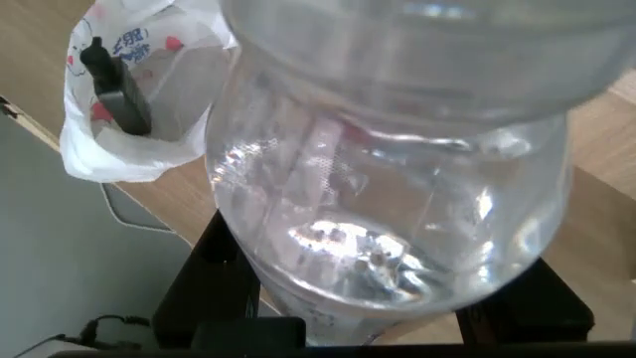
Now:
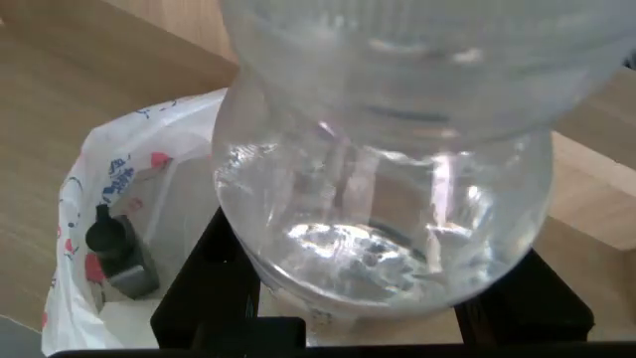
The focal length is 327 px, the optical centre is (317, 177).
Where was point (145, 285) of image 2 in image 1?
[135, 121]
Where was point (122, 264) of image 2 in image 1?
[109, 87]
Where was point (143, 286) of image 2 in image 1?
[133, 122]
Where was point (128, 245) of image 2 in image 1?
[116, 76]
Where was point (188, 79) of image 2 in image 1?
out of view
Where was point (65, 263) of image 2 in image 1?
[69, 76]
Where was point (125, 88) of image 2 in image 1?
out of view
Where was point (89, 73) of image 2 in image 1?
out of view
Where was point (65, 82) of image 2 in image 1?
out of view
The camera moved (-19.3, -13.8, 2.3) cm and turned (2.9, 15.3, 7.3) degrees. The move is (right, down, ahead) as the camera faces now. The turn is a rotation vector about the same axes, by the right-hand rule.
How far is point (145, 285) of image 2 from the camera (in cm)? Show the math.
Match in image 1: (135, 121)
Lens distortion: small
Without the rotation = (135, 121) rotated by (-2.9, -15.3, -7.3) degrees = (-8, 162)
Shift in x = -8 - 145 = -153 px
Pixels from centre = -8 - 317 = -325 px
Depth = (focal length × move right - pixels from centre × move ahead) / shift = (327 × (-19.3) - (-325) × 2.3) / (-153) = (-6311.1 - (-747.5)) / (-153) = -5563.6 / (-153) = 36.4 cm
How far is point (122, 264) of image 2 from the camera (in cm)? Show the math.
Match in image 1: (109, 87)
Lens distortion: small
Without the rotation = (109, 87) rotated by (-2.9, -15.3, -7.3) degrees = (-51, 124)
Shift in x = -51 - 122 = -173 px
Pixels from centre = -51 - 317 = -368 px
Depth = (focal length × move right - pixels from centre × move ahead) / shift = (327 × (-19.3) - (-368) × 2.3) / (-173) = (-6311.1 - (-846.4)) / (-173) = -5464.7 / (-173) = 31.6 cm
